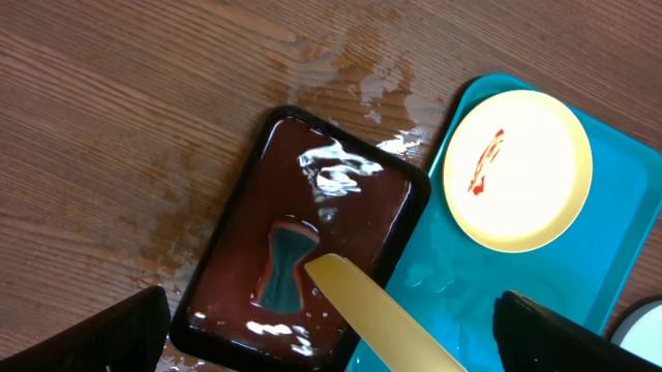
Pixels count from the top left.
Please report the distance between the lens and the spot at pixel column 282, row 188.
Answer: 36.4cm.
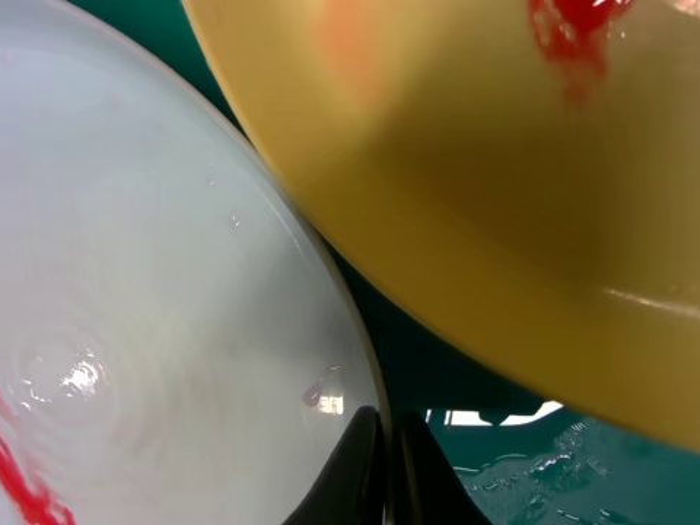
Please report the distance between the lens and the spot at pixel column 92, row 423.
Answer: 12.4cm.
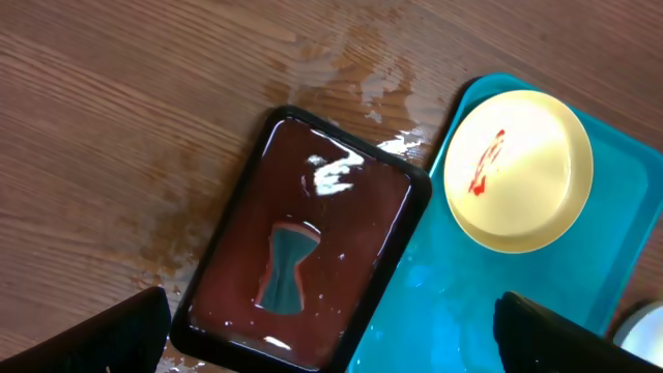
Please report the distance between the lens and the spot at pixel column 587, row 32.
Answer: 40.4cm.
